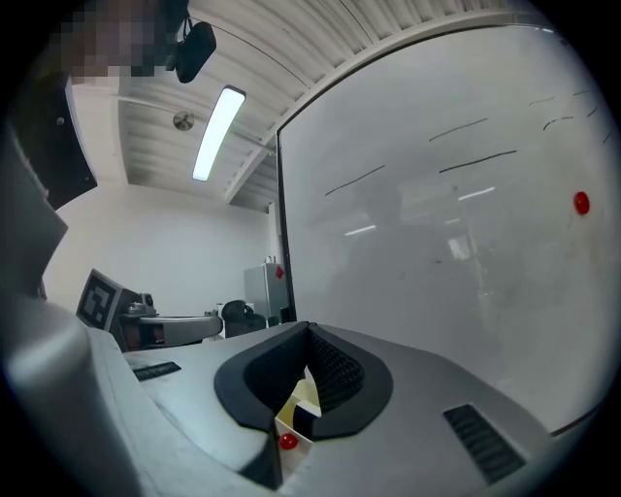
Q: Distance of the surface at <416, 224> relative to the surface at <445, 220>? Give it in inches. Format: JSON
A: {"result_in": 1.9}
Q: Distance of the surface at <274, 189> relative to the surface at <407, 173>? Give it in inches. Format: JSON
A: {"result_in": 129.4}
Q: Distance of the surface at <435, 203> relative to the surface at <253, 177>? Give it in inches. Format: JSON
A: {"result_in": 120.5}
